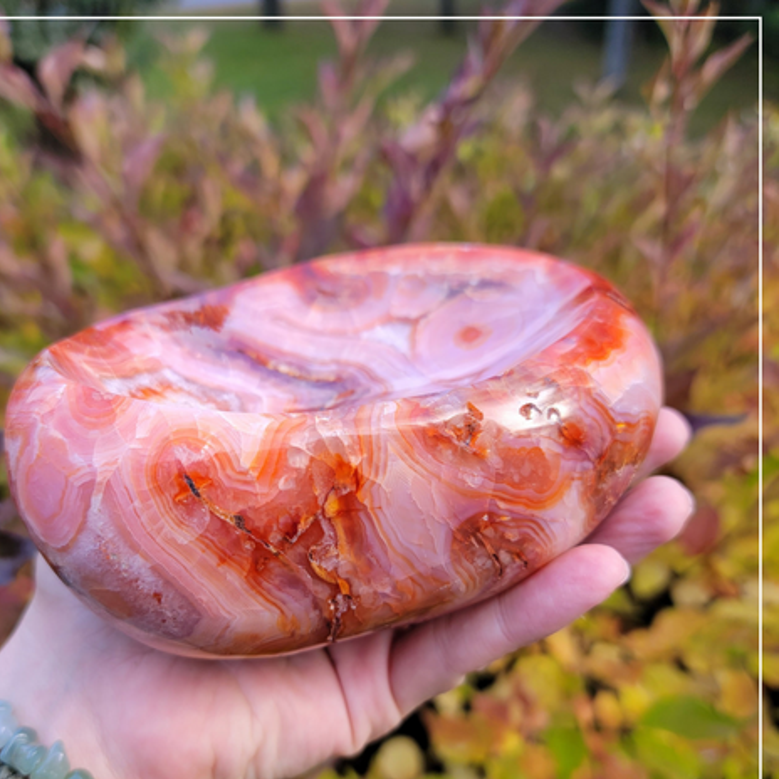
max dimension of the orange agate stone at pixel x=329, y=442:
134mm.
